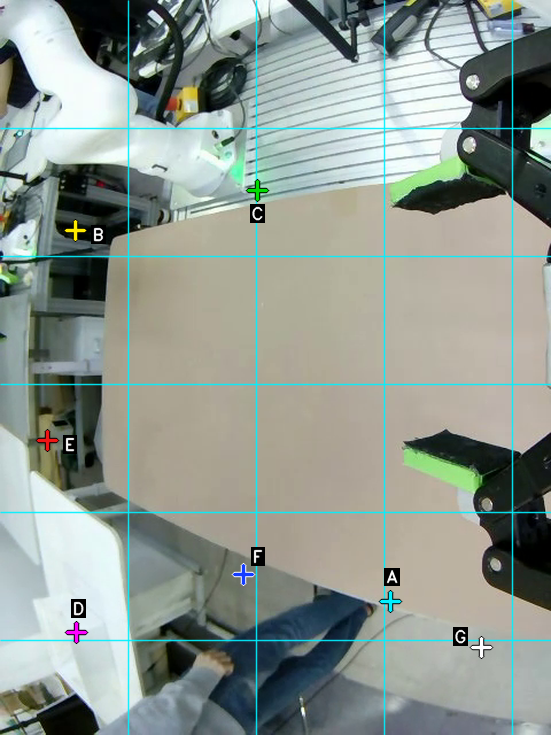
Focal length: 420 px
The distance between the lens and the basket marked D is 979 mm.
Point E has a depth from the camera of 2298 mm.
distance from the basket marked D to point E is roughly 1609 mm
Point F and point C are 1765 mm apart.
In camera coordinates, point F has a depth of 1883 mm.
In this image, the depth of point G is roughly 1213 mm.
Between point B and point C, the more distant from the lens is point B.
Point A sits 527 mm from the camera.
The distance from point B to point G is 3117 mm.
